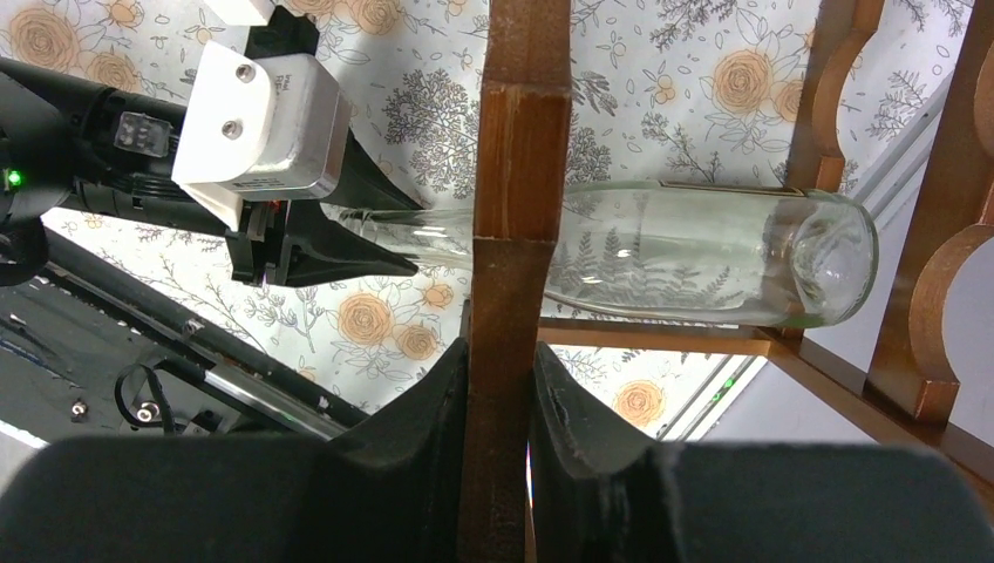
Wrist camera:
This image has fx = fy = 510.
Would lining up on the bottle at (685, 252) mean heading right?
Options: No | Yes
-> Yes
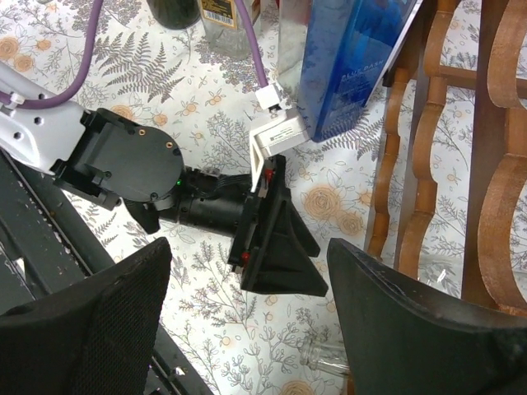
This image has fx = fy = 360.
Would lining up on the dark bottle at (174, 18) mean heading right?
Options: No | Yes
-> No
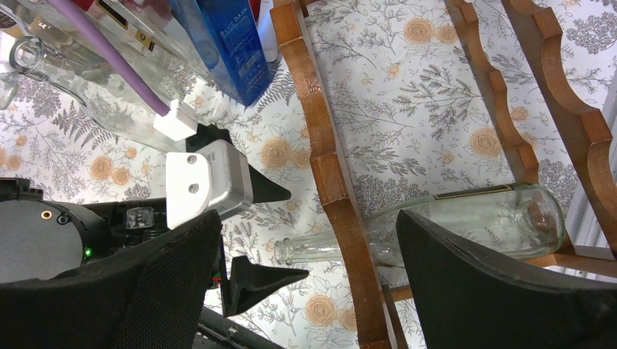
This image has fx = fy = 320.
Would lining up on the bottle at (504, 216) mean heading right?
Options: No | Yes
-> Yes
